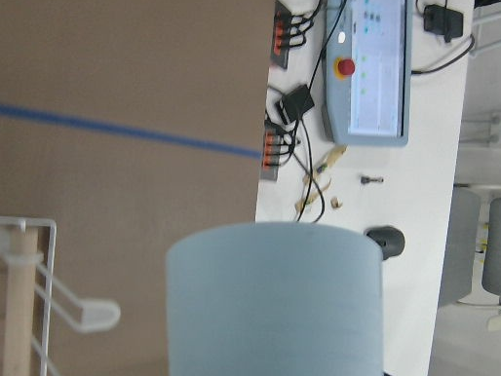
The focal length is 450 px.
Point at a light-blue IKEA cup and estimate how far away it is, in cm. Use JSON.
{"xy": [274, 304], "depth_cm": 10.3}
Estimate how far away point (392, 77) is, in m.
0.822
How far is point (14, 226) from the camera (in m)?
0.394
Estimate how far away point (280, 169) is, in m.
0.717
